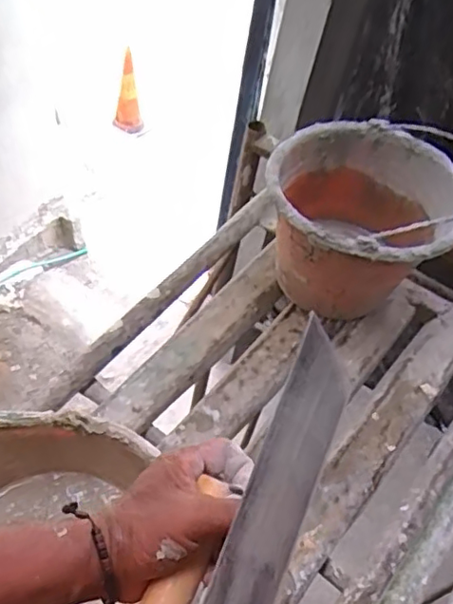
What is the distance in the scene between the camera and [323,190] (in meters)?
1.050

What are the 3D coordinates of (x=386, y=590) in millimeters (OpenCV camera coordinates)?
(205, 368, 740)

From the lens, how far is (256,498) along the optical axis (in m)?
0.339

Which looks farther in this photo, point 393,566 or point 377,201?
point 377,201

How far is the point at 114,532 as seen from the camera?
0.340 metres

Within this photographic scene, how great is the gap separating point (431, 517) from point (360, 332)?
0.307m

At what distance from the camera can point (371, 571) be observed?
0.746 meters

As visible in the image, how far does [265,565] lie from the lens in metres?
0.357

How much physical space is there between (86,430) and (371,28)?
2.013 m

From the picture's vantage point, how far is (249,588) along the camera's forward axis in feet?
1.126

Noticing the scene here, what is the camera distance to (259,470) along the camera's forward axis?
34.0 cm

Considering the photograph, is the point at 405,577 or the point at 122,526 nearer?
the point at 122,526

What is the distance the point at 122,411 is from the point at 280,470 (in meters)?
0.505

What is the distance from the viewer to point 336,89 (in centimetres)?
211.0

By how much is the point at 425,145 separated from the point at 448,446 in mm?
443

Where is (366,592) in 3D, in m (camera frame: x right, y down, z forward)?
(0.177, 0.367, 0.731)

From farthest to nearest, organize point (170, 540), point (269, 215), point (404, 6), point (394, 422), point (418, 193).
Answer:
1. point (404, 6)
2. point (269, 215)
3. point (418, 193)
4. point (394, 422)
5. point (170, 540)

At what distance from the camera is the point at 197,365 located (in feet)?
2.956

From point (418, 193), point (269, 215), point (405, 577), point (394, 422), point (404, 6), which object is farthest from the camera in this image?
point (404, 6)

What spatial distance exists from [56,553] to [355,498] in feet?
1.872

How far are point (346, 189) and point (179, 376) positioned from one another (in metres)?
0.421

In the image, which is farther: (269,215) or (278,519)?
(269,215)

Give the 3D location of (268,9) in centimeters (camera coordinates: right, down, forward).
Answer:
(14.0, -106.2, 250.1)
